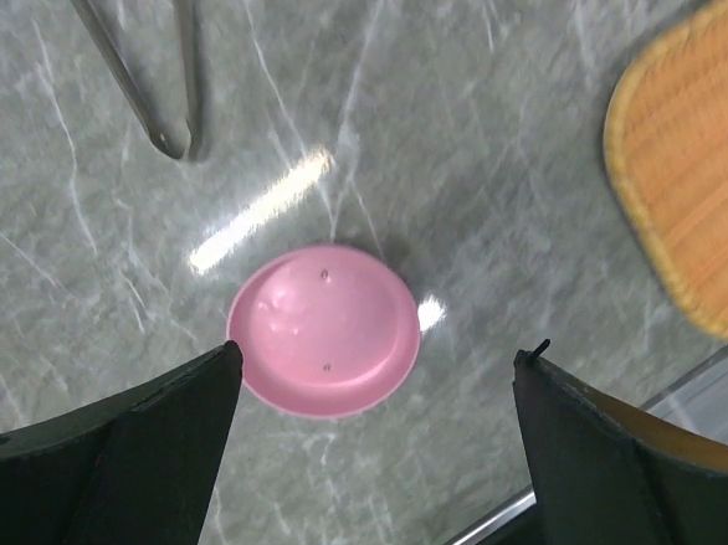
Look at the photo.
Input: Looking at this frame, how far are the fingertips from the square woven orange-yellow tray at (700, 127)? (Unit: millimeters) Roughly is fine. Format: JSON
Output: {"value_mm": 262}
